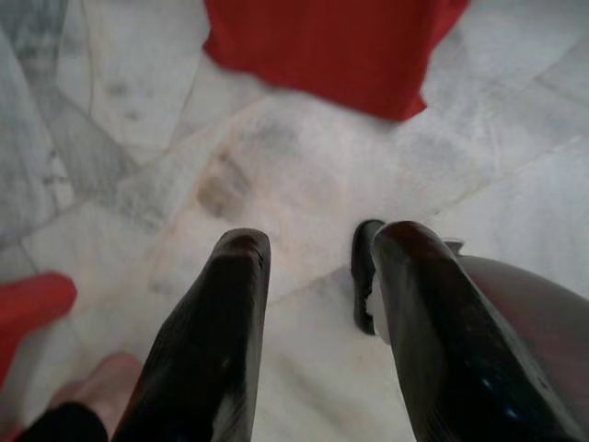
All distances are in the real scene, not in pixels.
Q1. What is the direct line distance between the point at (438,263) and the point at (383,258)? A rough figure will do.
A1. 2 cm

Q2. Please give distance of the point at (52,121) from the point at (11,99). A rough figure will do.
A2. 8 cm

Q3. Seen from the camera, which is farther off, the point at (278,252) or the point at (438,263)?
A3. The point at (278,252)

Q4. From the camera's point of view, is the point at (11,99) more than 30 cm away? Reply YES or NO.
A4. YES

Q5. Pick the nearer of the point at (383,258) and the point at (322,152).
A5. The point at (383,258)

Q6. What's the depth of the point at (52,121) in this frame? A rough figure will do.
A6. 63 cm

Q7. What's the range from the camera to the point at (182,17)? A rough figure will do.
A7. 62 cm

